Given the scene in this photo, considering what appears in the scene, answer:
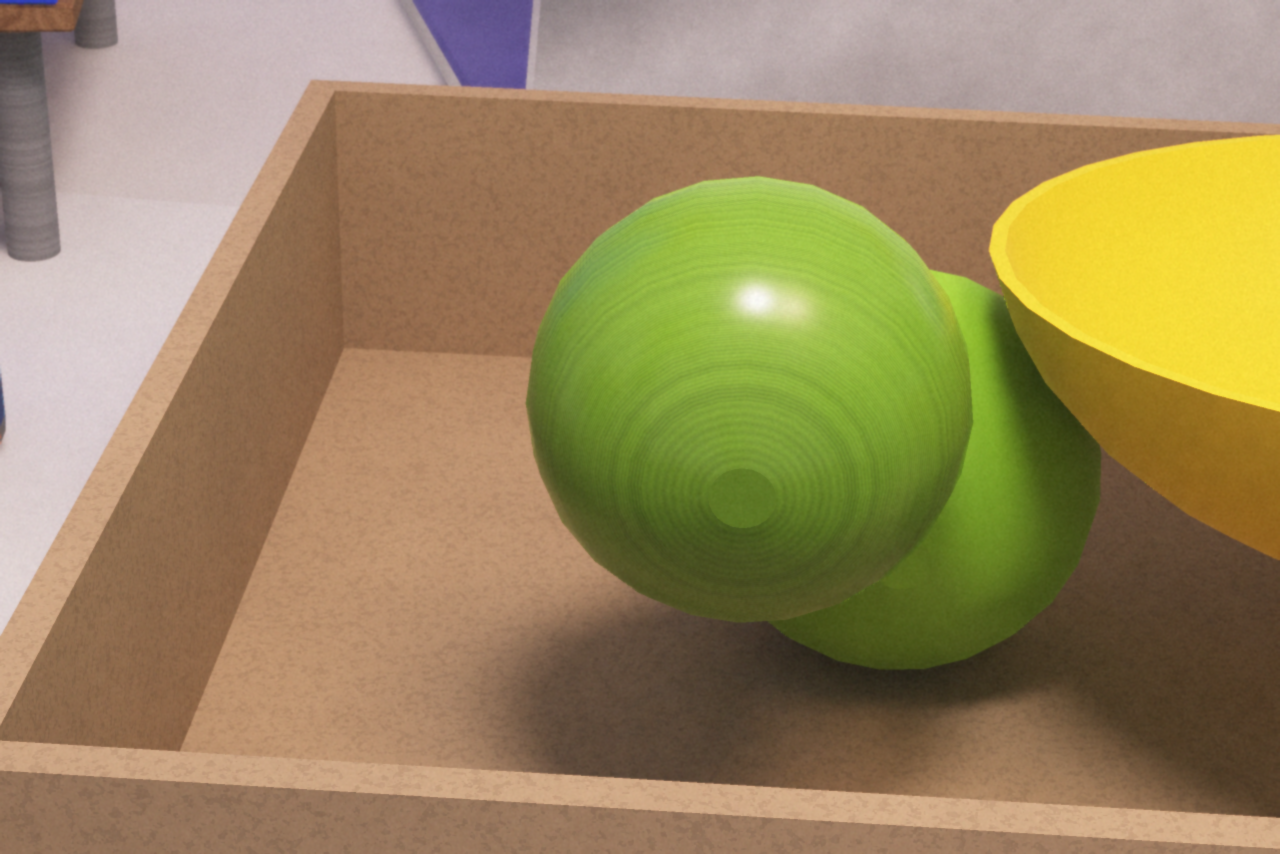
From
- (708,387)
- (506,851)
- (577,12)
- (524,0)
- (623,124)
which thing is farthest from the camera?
(524,0)

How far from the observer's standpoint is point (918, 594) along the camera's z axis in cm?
48.5

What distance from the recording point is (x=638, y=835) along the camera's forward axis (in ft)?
1.18

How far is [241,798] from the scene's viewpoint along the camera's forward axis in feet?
1.19

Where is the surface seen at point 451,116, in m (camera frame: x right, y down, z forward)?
(-0.048, -0.078, 0.623)

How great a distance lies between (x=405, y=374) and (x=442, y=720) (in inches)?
6.25

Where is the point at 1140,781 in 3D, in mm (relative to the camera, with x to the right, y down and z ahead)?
(99, 70, 490)

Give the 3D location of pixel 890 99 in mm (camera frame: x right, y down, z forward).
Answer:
(76, -99, 745)

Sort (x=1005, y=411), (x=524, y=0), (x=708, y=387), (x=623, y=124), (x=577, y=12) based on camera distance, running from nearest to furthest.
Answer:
(x=708, y=387)
(x=1005, y=411)
(x=623, y=124)
(x=577, y=12)
(x=524, y=0)

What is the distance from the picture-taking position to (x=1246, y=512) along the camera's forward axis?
0.42 m

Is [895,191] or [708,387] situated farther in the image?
[895,191]

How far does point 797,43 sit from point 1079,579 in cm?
22.5

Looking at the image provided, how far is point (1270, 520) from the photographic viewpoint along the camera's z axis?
42.2cm

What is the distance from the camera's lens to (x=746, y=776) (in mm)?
489

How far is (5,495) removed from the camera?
1.927ft

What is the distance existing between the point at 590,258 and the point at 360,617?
13.9cm

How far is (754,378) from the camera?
0.41 metres

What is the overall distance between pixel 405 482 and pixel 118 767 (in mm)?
231

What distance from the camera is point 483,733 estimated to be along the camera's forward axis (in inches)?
19.67

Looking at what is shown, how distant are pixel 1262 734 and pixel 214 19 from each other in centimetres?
53.3

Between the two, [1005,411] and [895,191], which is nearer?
[1005,411]

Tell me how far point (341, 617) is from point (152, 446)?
0.09 metres
